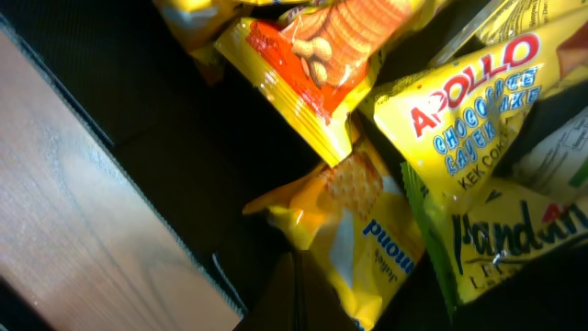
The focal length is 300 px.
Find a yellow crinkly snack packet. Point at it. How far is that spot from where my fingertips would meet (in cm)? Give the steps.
Where the fingertips would meet: pixel (290, 273), depth ≈ 9.5 cm
Yellow crinkly snack packet: pixel (340, 211), depth ≈ 10.6 cm
Forward = object depth − fingertip depth = 10.6 − 9.5 = 1.1 cm
Right of the fingertips ≈ 1.8 cm
Down from the fingertips ≈ -1.8 cm
Total distance = √(forward² + right² + down²) = √(1.1² + 1.8² + (-1.8)²) = 2.8 cm
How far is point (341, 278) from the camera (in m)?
0.105
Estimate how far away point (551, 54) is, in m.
0.079
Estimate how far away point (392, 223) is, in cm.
11.6
